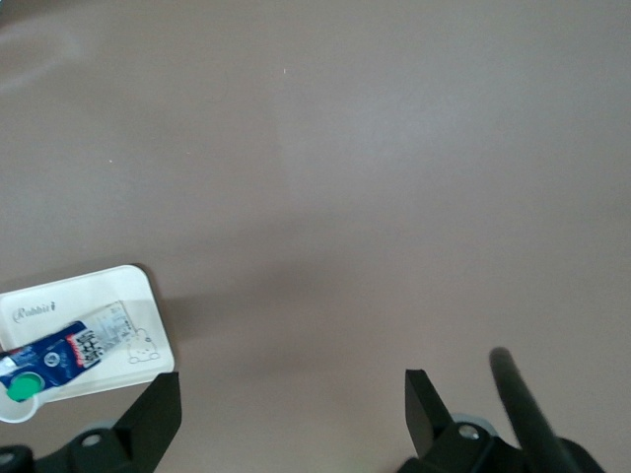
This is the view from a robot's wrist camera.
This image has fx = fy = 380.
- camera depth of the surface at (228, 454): 0.732 metres
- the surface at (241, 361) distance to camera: 0.693 metres
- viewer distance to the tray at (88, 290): 0.674 metres
